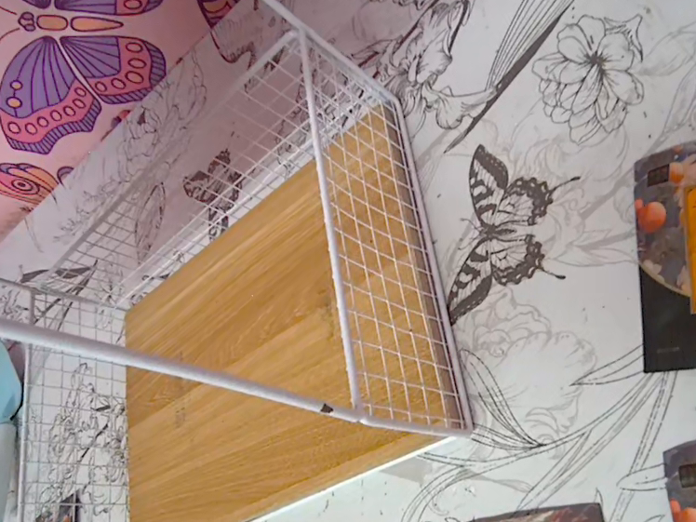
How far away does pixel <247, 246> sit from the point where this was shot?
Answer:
0.440 m.
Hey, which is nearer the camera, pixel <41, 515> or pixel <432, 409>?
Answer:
The closer one is pixel <432, 409>.
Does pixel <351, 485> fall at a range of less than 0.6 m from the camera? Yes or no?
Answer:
yes
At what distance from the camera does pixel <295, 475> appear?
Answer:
I'd say 0.354 m.
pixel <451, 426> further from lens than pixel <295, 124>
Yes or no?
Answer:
no
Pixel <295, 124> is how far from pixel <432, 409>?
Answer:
0.242 m
